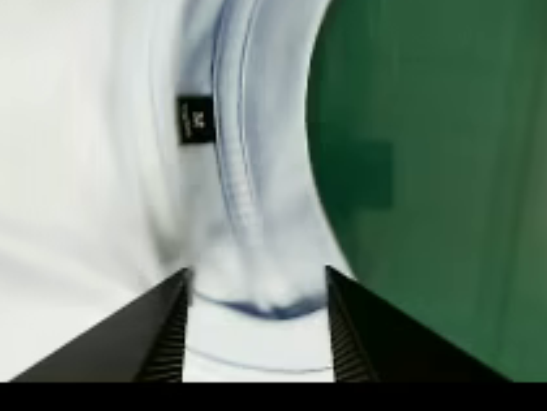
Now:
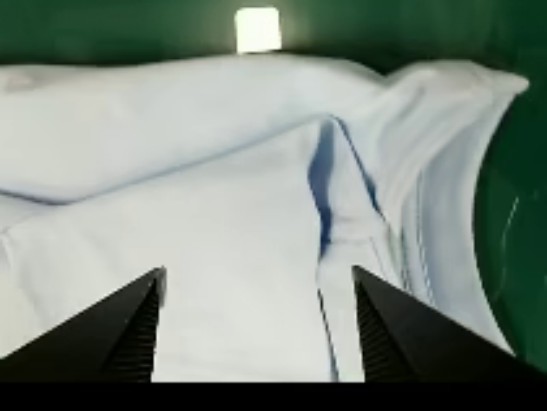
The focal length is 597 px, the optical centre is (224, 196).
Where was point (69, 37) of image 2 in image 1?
out of view
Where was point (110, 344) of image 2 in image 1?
on the gripper
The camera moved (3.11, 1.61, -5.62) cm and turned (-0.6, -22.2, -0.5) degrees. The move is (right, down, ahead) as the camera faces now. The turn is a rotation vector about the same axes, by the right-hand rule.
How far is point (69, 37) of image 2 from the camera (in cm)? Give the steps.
Match in image 1: out of view, so can't triangulate
Depth by eye ≈ 31.8 cm
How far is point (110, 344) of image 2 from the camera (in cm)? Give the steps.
Match in image 1: it moves with the camera, so can't triangulate
Depth by eye ≈ 12.4 cm
